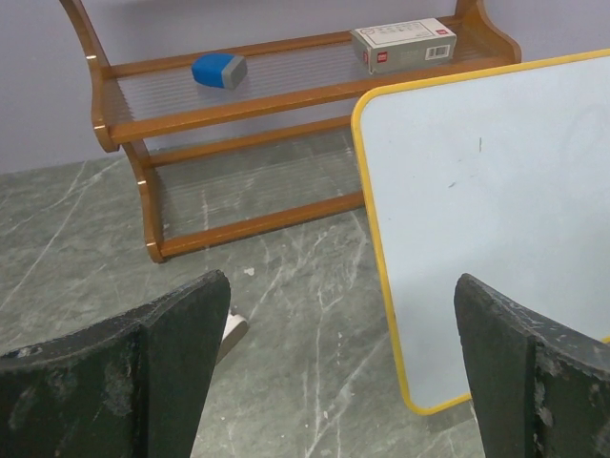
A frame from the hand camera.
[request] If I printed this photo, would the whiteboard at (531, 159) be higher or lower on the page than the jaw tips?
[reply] higher
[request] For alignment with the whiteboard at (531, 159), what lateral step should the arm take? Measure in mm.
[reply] right: 149
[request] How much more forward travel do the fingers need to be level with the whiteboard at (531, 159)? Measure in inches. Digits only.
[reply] 7.2
